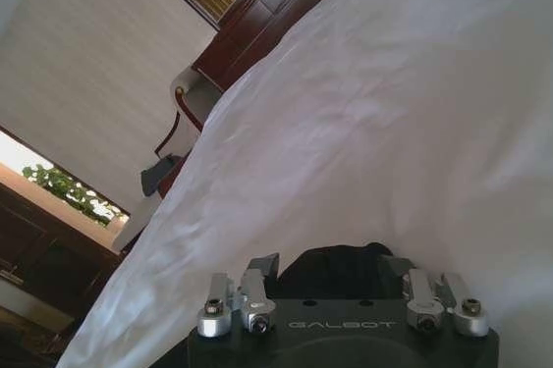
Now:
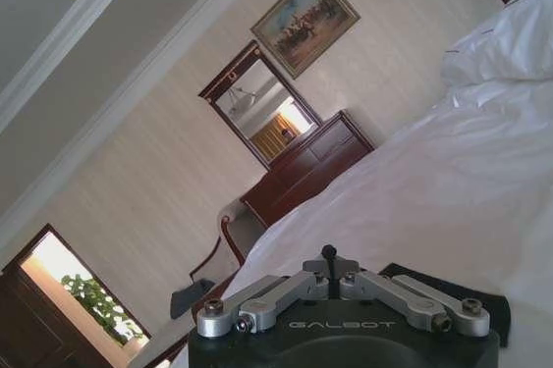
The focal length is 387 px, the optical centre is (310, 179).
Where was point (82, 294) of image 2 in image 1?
[49, 184]
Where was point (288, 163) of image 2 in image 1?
[238, 20]
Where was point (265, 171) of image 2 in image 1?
[215, 32]
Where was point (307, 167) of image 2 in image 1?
[261, 22]
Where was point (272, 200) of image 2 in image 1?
[227, 64]
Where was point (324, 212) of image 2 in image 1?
[277, 68]
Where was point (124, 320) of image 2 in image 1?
[100, 202]
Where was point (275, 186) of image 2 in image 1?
[228, 48]
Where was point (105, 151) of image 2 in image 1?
[22, 24]
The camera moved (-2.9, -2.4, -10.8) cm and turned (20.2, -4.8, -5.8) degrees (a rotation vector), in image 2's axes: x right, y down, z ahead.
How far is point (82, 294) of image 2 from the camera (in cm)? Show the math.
Same point in image 1: (49, 184)
Lens distortion: small
Without the rotation = (49, 184) rotated by (-20.2, 4.8, 5.8) degrees = (75, 297)
Disparity in x = 75 − 82 = -7 px, too small to triangulate
Depth ≈ 493.7 cm
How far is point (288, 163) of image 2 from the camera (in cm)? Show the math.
Same point in image 1: (238, 20)
Lens distortion: small
Without the rotation = (238, 20) rotated by (-20.2, 4.8, 5.8) degrees = (284, 161)
Disparity in x = 284 − 288 = -4 px, too small to triangulate
Depth ≈ 323.1 cm
